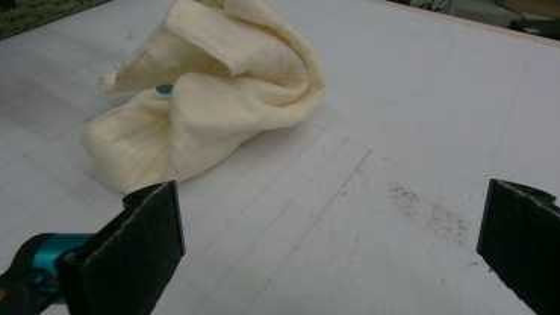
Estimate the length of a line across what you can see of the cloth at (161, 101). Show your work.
Actual size: about 14.9 cm
Edge pixels: (84, 142), (294, 32)
Size in the image = sqrt((294 - 84)^2 + (142 - 32)^2) = 237 px
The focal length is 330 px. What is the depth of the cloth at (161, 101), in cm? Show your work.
Distance = focal length * actual size / size in the image = 330 * 14.9 / 237 = 20.7 cm
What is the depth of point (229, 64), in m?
0.19
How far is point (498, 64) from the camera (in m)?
0.32
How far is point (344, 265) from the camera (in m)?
0.17
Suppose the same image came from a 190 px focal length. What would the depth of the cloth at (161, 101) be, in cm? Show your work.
Distance = focal length * actual size / size in the image = 190 * 14.9 / 237 = 11.9 cm
